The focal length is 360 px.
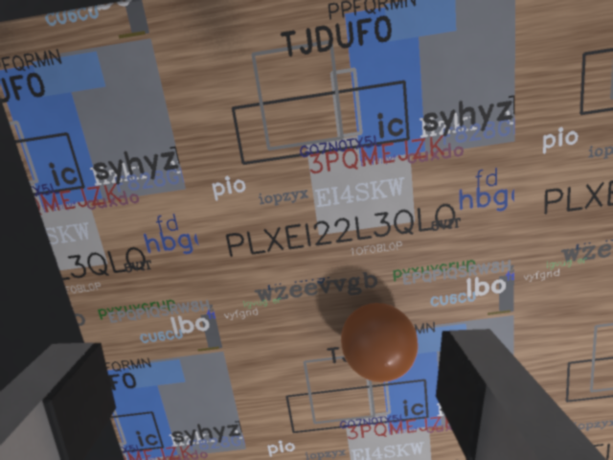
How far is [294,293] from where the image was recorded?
0.955ft

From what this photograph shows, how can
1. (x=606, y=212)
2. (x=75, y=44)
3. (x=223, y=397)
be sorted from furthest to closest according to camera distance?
1. (x=223, y=397)
2. (x=606, y=212)
3. (x=75, y=44)

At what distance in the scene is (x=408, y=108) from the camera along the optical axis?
25.4cm

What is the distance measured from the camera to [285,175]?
0.267 metres

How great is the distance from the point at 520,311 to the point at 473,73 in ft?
0.627

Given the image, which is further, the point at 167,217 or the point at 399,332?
the point at 167,217

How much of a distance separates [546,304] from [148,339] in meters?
0.331

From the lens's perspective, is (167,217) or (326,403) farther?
(326,403)

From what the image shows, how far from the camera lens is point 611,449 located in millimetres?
329

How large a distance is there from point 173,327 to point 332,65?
0.239 m

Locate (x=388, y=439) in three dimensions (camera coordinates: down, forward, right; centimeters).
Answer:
(19.1, 32.8, 7.5)

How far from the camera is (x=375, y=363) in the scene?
0.243 m

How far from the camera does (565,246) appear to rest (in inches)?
11.00

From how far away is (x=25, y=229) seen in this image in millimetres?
1109

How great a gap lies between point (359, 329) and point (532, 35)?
0.231 m

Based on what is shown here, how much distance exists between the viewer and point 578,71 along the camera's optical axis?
0.810ft

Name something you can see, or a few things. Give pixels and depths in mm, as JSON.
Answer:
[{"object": "ball", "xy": [379, 342], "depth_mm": 243}]

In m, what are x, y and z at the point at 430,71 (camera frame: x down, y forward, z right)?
(-0.109, 0.248, 0.086)
